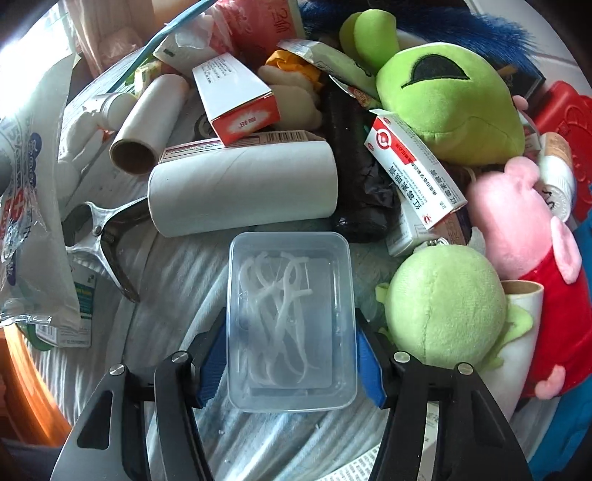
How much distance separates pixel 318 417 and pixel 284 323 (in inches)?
2.50

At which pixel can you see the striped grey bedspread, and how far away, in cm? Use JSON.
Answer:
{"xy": [159, 266], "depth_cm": 13.4}

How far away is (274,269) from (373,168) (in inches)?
3.33

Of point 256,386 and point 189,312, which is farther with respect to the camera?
point 189,312

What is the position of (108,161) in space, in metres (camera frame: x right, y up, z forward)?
(-0.184, 0.091, 0.159)

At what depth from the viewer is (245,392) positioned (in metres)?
0.095

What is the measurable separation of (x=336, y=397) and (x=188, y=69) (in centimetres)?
26.7

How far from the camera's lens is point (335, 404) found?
92 mm

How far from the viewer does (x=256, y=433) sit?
10.0 centimetres

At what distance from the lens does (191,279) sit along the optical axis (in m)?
0.132

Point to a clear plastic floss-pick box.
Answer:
(291, 318)

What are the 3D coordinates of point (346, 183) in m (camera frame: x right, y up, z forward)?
(0.031, 0.040, 0.127)

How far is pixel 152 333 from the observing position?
120 millimetres

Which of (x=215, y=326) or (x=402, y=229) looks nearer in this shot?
(x=215, y=326)

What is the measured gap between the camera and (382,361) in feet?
0.242

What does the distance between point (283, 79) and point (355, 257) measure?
137 mm

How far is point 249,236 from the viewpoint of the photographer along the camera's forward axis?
0.370 ft

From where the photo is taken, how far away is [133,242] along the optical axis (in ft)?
0.449
